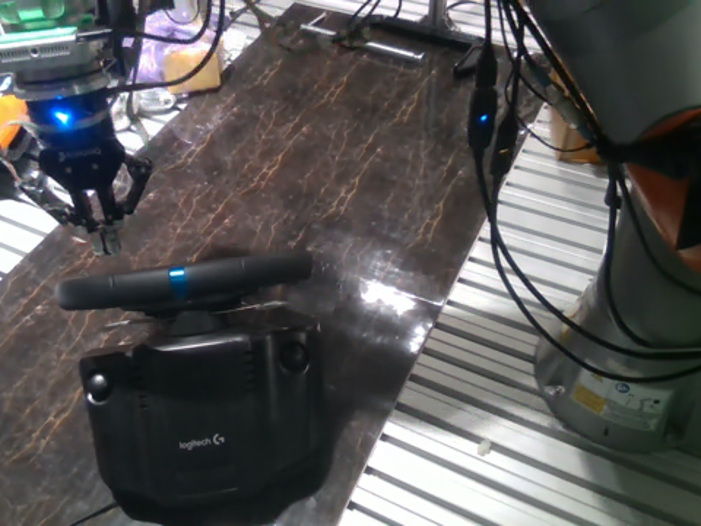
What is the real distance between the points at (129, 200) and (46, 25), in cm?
18.4
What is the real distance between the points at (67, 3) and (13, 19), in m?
0.048
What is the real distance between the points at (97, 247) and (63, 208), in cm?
5.4
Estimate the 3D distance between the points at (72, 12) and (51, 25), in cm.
2.3
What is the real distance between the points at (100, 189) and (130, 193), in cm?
3.0
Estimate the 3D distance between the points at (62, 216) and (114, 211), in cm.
5.3
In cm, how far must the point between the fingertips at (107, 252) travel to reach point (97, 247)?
1.7
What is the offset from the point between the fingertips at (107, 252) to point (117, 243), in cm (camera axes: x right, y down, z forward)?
1.4, -0.9, -1.0
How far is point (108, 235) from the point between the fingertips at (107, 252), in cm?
2.7
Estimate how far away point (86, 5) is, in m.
0.608
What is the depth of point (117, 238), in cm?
72.4
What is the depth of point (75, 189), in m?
0.683
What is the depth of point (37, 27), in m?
0.601
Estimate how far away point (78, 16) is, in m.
0.608
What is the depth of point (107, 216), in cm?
70.6
